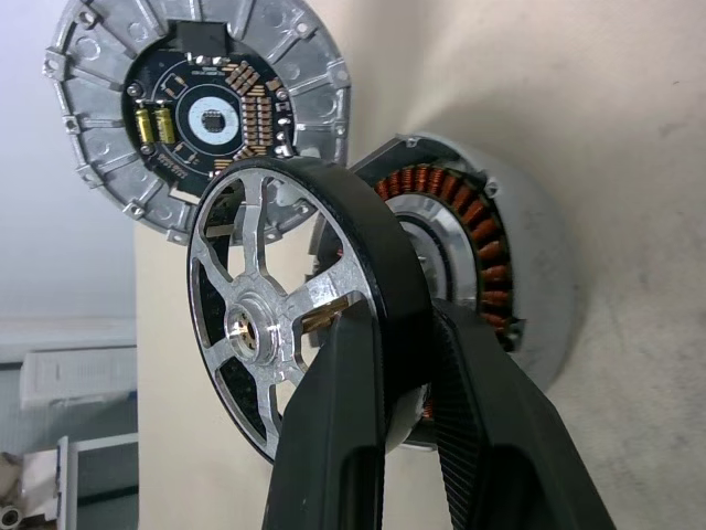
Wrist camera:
Which has the lower depth value, the point at (479,128) or the spoked rotor at (293,298)?

The spoked rotor at (293,298)

Please compute the straight-line distance between the spoked rotor at (293,298) and the point at (382,328). Roughly is fine.

Approximately 36 millimetres

Ranking the motor housing at (519,276) and the lid at (193,109) by distance from the camera, which comes out farther?

The lid

For the point at (249,243) and the point at (462,35), whose distance to the camera is larger?

The point at (462,35)

